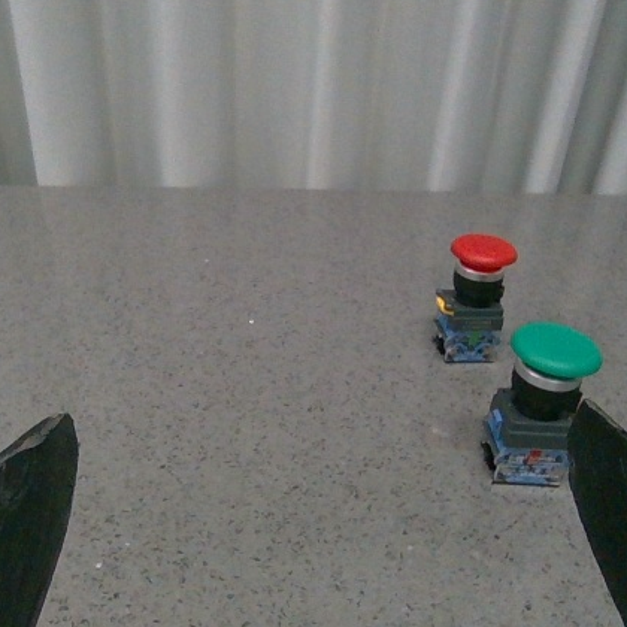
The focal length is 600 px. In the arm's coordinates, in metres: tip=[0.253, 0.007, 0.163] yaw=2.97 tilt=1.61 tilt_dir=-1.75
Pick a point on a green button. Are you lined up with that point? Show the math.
Green button: at (542, 403)
Going straight down, the gripper lands: below the picture
Error right in the picture ~ 0.123 m
Error up in the picture ~ 0.136 m
Picture right, in the arm's axes = (cos(yaw), sin(yaw)) = (cos(2.97), sin(2.97)) = (-0.985, 0.171)
Picture up, in the arm's axes = (-sin(yaw), cos(yaw)) = (-0.171, -0.985)
Move = error right * picture right + error up * picture up = 0.123 * (-0.985, 0.171) + 0.136 * (-0.171, -0.985) = (-0.144, -0.113) m
New position = tip + move = (0.253, 0.007) + (-0.144, -0.113) = (0.109, -0.106) m
Length of the move = sqrt((-0.144)**2 + (-0.113)**2) = 0.183 m
Lined up (within 0.02 m)? 0.183 >= 0.02, so no
